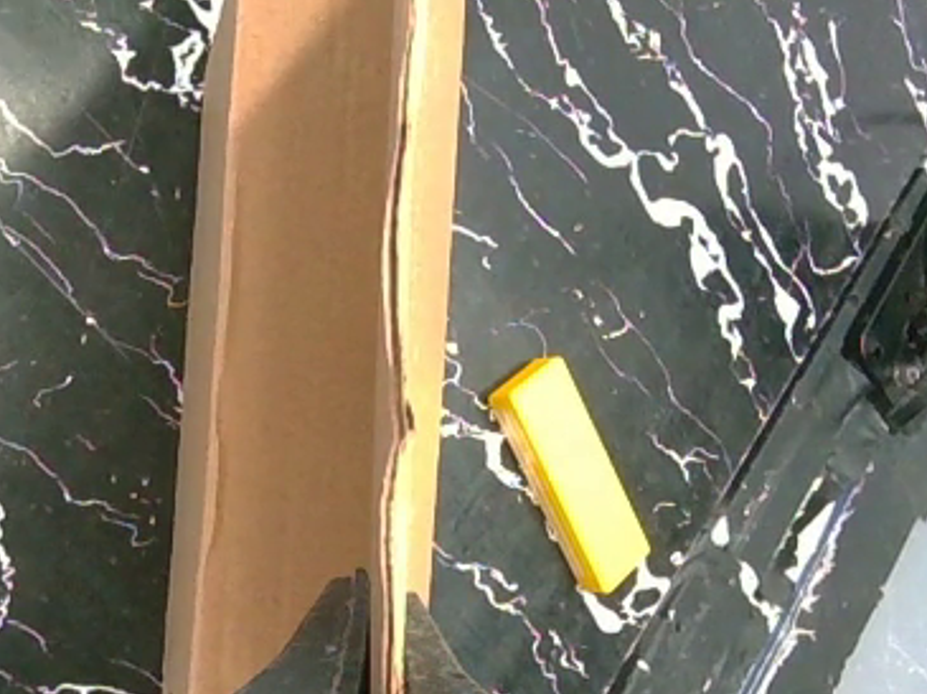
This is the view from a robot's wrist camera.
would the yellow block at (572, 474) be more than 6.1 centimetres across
nope

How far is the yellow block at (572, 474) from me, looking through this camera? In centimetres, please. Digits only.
36.4

